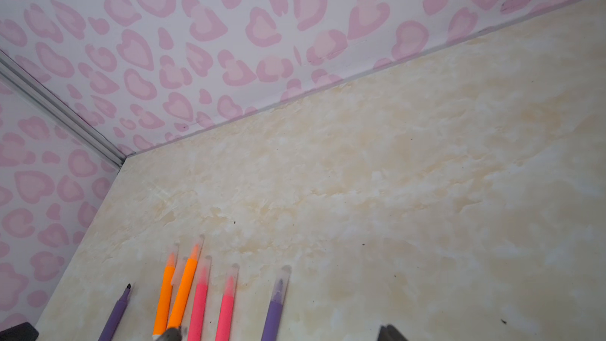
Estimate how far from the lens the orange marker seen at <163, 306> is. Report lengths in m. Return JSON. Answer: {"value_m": 0.362}
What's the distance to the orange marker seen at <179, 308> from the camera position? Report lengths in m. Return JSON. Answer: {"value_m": 0.349}
